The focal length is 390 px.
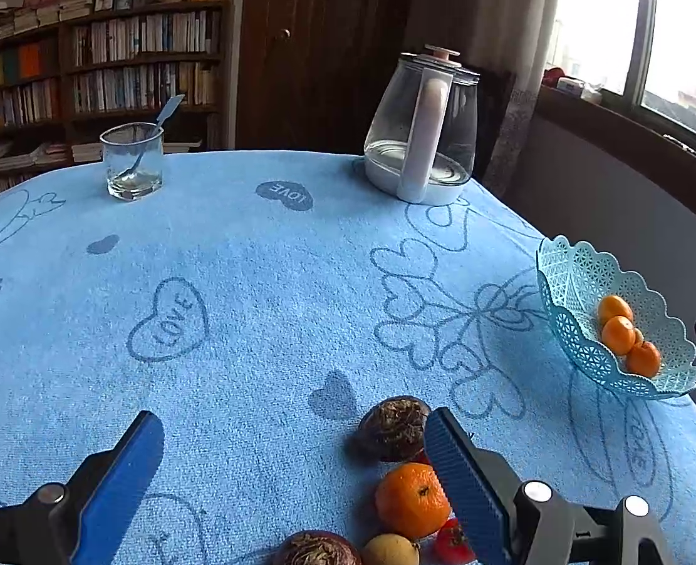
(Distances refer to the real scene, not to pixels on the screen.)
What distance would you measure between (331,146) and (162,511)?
2.066m

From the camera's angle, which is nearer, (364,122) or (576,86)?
(576,86)

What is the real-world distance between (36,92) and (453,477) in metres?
2.279

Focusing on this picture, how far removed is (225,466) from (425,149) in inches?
14.20

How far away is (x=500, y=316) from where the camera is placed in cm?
33.2

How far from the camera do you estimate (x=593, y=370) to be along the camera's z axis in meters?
0.257

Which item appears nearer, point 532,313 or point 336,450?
point 336,450

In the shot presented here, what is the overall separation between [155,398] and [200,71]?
1.766 metres

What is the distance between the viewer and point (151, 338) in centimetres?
23.5

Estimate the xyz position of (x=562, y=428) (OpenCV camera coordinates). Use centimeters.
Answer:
(16.3, 10.3, 24.0)

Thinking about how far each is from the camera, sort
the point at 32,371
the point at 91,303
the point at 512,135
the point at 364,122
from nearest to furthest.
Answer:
the point at 32,371 < the point at 91,303 < the point at 512,135 < the point at 364,122

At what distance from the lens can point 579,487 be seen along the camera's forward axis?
7.90 inches

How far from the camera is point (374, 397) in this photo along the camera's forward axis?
0.238m

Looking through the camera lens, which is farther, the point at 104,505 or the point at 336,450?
the point at 336,450

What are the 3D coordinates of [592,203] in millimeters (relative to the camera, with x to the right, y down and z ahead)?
(688, -228, 901)

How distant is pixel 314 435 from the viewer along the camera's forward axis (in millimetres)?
207

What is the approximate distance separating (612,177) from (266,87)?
1627 millimetres

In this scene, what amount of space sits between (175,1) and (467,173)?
1605 millimetres

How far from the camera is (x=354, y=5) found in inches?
61.95

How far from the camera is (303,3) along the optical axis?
1.538m

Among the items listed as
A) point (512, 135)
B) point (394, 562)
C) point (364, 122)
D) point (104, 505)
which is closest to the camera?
point (104, 505)

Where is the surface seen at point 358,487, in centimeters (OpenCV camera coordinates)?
(0.8, 10.9, 18.6)

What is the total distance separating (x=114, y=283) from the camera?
26.6 cm
